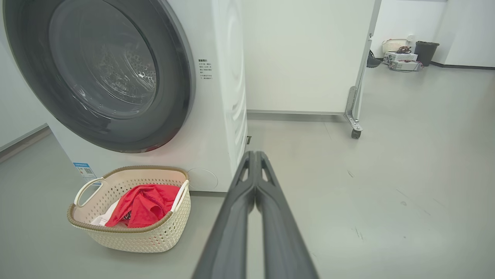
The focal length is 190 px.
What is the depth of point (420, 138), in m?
0.960
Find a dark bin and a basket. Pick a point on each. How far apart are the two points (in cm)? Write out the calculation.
Dark bin: pixel (425, 52), depth ≈ 246.2 cm
Basket: pixel (147, 238), depth ≈ 47.9 cm
Gap in the image plane ≈ 312.3 cm
Depth gap = 246.2 - 47.9 = 198.3 cm
Straight-line distance = √(gap in the image plane² + depth gap²) = √(312.3² + 198.3²) = 369.9 cm
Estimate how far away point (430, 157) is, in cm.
82.6
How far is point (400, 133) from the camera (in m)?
1.016
